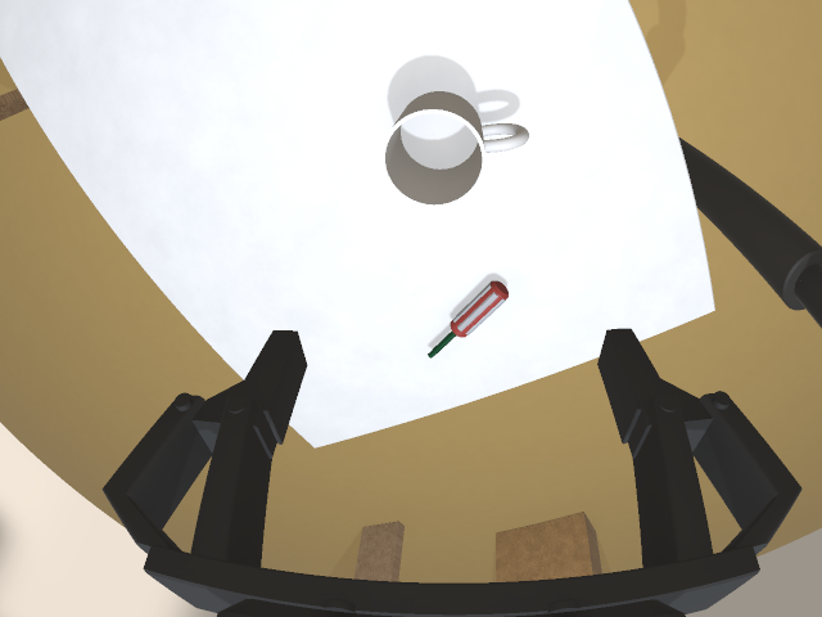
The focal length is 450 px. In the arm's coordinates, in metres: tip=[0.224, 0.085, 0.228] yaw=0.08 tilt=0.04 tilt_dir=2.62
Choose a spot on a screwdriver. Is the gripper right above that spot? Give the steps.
Screwdriver: pixel (474, 314)
Spot straight below the gripper: (462, 113)
Error right in the picture ≈ 0.015 m
Error up in the picture ≈ -0.205 m
Picture right, in the arm's axes = (cos(yaw), sin(yaw)) = (cos(0.08), sin(0.08)) = (0.997, 0.080)
Picture up, in the arm's axes = (-sin(yaw), cos(yaw)) = (-0.080, 0.997)
Move = error right × picture right + error up × picture up = 0.015 × (0.997, 0.080) + (-0.205) × (-0.080, 0.997) = (0.031, -0.203) m
Goal = tip + move = (0.224, 0.085) + (0.031, -0.203) = (0.255, -0.118) m
Length of the move = √(0.031² + (-0.203)²) = 0.205 m
Lined up (within 0.02 m)? 0.205 ≥ 0.02, so no
